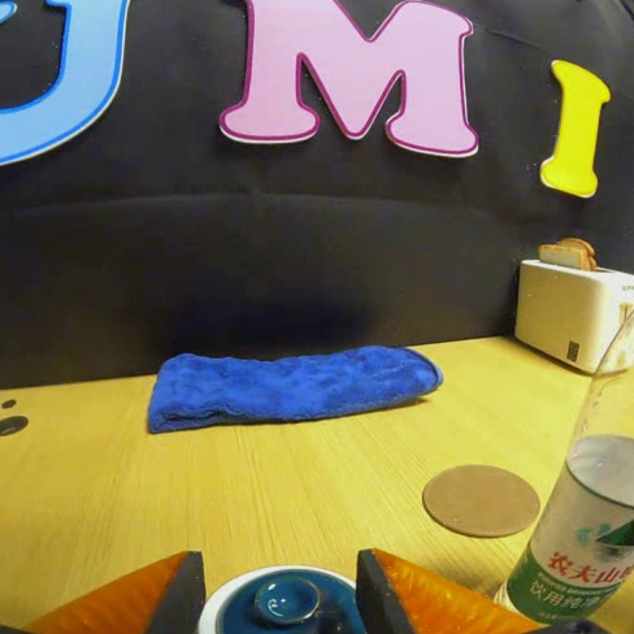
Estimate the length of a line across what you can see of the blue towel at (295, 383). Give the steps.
True size ≈ 34.5 cm
Edge pixels: (151, 395), (441, 372)
Size in pixels = √((441 − 151)² + (395 − 372)²) = 291 px
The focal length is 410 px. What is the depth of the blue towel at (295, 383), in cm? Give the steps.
Depth = focal length × true size ÷ size in pixels = 410 × 34.5 ÷ 291 = 48.6 cm
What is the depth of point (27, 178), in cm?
37.9
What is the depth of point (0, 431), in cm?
43.5
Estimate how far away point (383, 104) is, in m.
0.416
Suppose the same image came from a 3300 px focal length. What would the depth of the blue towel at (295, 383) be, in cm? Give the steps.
Depth = focal length × true size ÷ size in pixels = 3300 × 34.5 ÷ 291 = 391.2 cm
